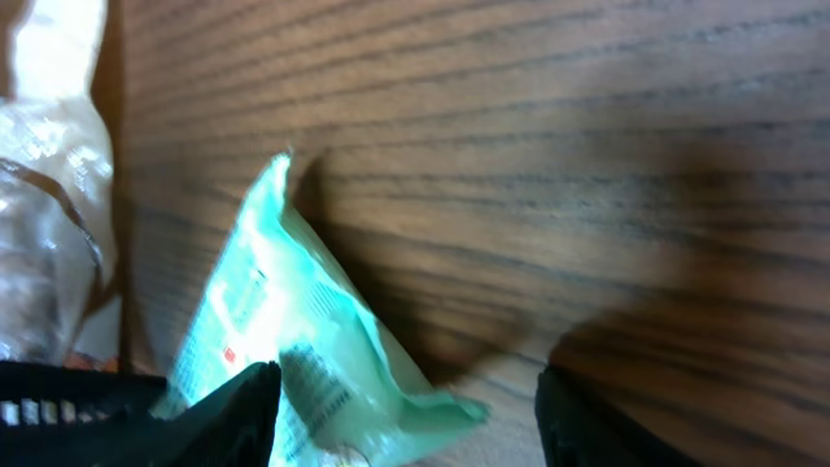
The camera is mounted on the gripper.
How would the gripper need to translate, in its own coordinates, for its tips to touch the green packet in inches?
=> 1.2 left / 0.5 up / 0.5 forward
